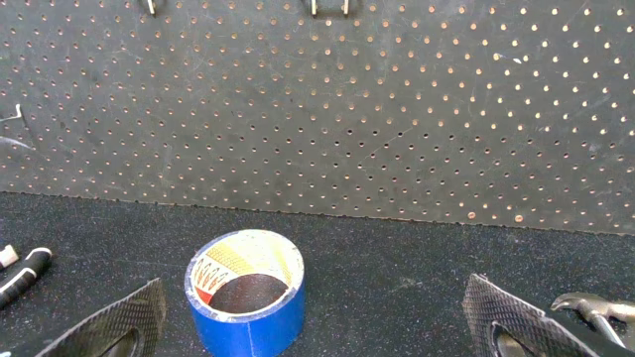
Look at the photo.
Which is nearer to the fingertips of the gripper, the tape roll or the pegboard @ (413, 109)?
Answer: closer: the tape roll
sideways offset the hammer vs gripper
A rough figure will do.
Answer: Something like 0.22 meters right.
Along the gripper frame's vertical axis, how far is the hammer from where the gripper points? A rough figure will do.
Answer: Around 0.14 meters down, I think.
